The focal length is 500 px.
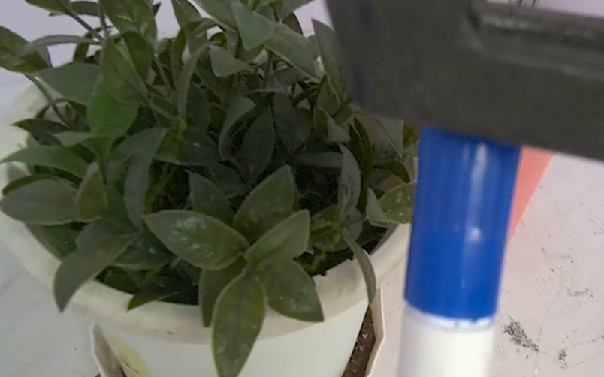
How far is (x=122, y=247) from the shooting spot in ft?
0.52

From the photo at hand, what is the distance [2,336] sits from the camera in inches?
12.67

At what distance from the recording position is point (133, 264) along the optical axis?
0.17m

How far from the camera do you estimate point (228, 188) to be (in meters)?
0.18

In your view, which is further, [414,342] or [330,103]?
[330,103]

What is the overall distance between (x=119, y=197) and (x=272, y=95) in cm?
6.1

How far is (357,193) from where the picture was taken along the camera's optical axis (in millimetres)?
173

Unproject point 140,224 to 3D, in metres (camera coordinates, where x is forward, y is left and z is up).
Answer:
(0.162, 0.044, -0.011)

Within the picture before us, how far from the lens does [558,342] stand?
0.33 metres

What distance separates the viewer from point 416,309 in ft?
0.18

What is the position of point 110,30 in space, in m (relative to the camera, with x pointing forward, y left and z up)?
(0.193, 0.059, 0.047)

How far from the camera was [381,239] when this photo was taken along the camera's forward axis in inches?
7.15

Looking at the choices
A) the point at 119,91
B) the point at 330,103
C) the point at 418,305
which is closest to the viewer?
the point at 418,305

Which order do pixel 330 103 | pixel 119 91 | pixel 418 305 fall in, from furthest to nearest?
pixel 330 103
pixel 119 91
pixel 418 305

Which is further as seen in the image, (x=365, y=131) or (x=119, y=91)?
(x=365, y=131)

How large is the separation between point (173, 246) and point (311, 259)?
2.17 inches

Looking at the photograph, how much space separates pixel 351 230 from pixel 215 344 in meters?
0.07

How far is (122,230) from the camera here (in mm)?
162

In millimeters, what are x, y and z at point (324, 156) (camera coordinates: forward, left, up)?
(193, -10, 10)

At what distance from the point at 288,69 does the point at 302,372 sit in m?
0.12

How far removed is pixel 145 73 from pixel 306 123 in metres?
0.05

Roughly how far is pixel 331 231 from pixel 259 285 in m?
0.04
